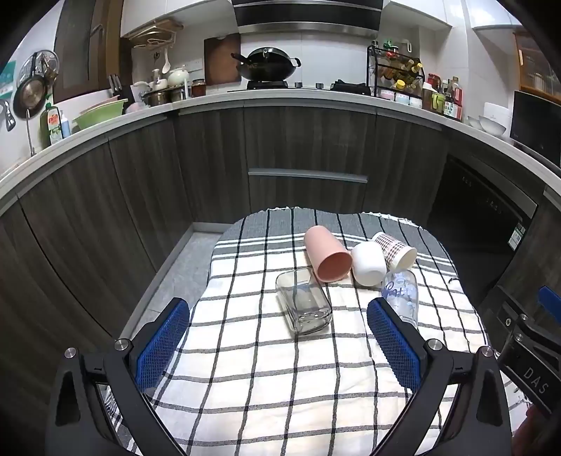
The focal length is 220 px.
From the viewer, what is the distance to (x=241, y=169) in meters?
1.033

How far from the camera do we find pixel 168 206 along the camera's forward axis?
0.992 m

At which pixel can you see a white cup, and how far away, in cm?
(368, 263), 36.1 cm

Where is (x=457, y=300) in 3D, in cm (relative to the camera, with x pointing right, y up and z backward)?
(38.7, -13.4, -33.1)

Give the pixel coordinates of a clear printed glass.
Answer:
(401,293)

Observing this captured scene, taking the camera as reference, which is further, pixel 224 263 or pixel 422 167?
pixel 422 167

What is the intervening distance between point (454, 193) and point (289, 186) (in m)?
0.822

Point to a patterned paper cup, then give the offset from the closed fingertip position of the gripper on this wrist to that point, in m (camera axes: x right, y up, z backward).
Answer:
(394, 251), offset (0.229, 0.009, -0.251)

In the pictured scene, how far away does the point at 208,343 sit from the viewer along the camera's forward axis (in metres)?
0.295

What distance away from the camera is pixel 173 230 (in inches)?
42.13

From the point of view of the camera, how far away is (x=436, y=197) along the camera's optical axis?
89.6 centimetres

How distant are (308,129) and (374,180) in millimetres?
407

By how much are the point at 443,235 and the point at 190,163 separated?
135.4cm

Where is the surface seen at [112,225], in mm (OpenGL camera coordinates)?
(-612, 48, -621)

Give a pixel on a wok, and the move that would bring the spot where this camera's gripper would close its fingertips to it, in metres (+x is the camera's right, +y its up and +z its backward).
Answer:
[268, 65], offset (-0.053, 0.898, -0.690)

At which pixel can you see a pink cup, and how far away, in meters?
(326,253), 0.364 meters

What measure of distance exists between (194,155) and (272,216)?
0.703 m

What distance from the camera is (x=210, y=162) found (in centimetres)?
102.2

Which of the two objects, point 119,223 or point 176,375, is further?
point 119,223

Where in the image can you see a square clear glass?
(303, 303)

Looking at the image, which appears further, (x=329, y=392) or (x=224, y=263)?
(x=224, y=263)

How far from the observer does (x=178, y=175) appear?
104.1 centimetres

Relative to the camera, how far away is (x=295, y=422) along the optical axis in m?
0.200
